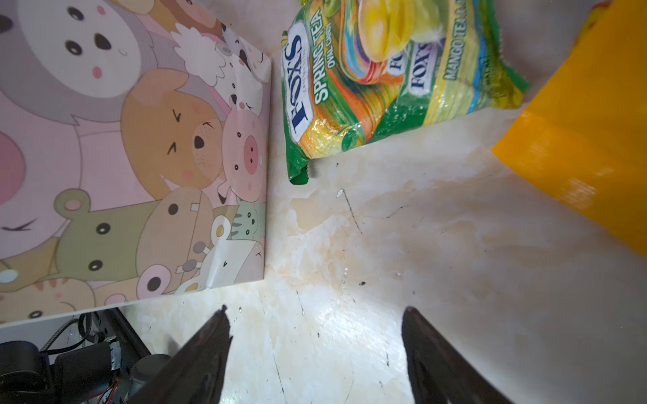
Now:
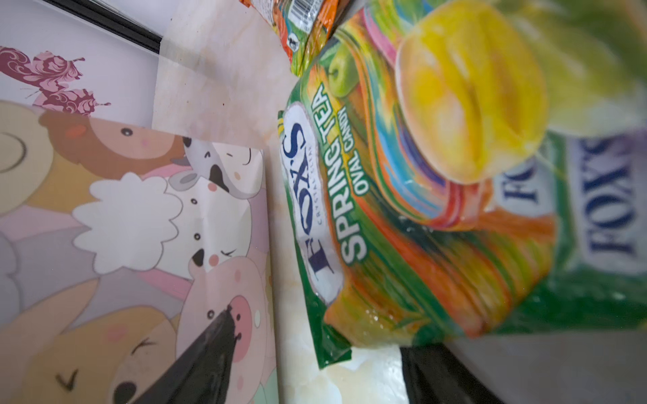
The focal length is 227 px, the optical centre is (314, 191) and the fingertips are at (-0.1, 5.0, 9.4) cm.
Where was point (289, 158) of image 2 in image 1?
[288, 61]
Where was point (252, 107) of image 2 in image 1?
[260, 28]
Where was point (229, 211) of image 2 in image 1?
[251, 83]
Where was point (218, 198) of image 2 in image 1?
[244, 71]
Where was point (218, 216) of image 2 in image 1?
[245, 82]
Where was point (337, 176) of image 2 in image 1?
[318, 61]
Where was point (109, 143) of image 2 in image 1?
[180, 4]
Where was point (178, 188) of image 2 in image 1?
[222, 52]
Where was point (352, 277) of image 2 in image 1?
[318, 110]
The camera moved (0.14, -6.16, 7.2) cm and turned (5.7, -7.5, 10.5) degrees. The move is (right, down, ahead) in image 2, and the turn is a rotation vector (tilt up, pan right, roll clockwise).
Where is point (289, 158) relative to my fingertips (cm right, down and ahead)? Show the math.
Same point in image 1: (288, 61)
Lens distortion: small, but non-square pixels can throw off triangulation
Depth ~ 12.7 cm
Right of the camera = (x - centre x) * depth / focal length = (289 - 314) * 12.7 / 227 = -1.4 cm
Down from the camera = (y - centre y) * depth / focal length = (158 - 191) * 12.7 / 227 = -1.8 cm
From the fingertips = (right, down, depth) - fingertips = (-1.4, -1.8, 12.7) - (-0.1, 5.0, 9.4) = (-1.3, -6.8, 3.3) cm
Between the fingers? no
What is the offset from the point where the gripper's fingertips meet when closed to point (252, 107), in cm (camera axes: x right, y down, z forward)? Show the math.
Same point in image 1: (260, 28)
Lens distortion: small, but non-square pixels can throw off triangulation
Depth ~ 21.2 cm
Right of the camera ~ -5.8 cm
Down from the camera ~ -7.4 cm
From the fingertips = (right, down, depth) - fingertips = (-5.8, -7.4, 21.2) - (-0.1, 5.0, 9.4) = (-5.7, -12.4, 11.8) cm
Between the fingers? no
